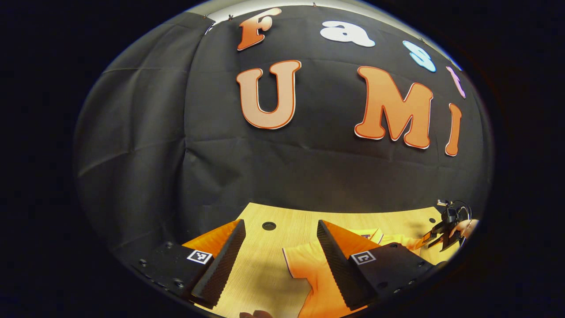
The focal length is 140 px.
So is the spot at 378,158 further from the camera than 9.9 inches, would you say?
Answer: yes
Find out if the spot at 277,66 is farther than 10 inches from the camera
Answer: yes
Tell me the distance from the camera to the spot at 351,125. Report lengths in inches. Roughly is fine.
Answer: 16 inches
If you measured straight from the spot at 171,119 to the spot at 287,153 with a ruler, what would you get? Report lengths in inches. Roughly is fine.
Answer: 22 inches
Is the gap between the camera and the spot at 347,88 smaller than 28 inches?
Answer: yes
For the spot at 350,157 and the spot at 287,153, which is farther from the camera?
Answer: the spot at 287,153
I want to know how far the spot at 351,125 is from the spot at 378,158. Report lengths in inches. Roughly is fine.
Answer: 7 inches
